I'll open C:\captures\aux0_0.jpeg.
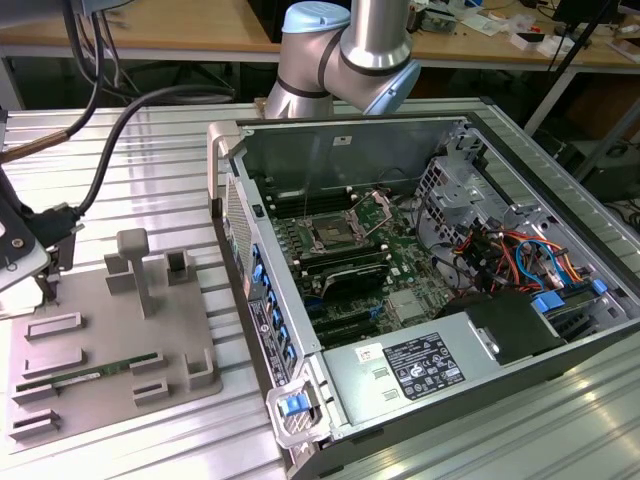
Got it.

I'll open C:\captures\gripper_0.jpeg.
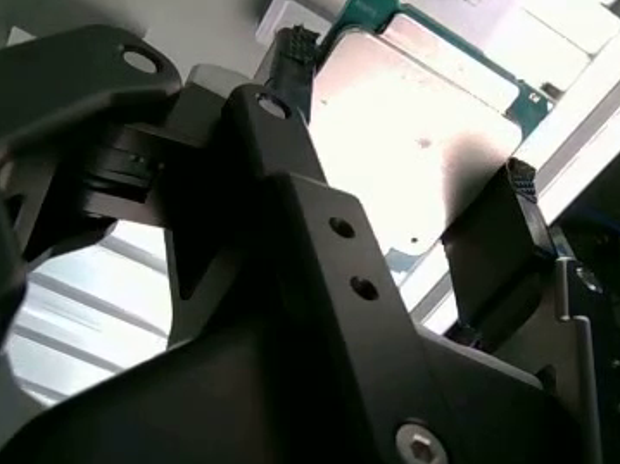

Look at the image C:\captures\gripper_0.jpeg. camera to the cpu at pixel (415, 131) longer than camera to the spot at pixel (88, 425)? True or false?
true
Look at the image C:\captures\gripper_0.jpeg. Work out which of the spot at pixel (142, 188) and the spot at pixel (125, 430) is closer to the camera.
the spot at pixel (125, 430)
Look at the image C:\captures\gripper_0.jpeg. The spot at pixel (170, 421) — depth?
7 cm
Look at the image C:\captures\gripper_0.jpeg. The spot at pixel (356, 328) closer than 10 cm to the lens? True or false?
true
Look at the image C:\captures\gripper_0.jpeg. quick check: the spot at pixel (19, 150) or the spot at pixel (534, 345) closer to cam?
the spot at pixel (19, 150)
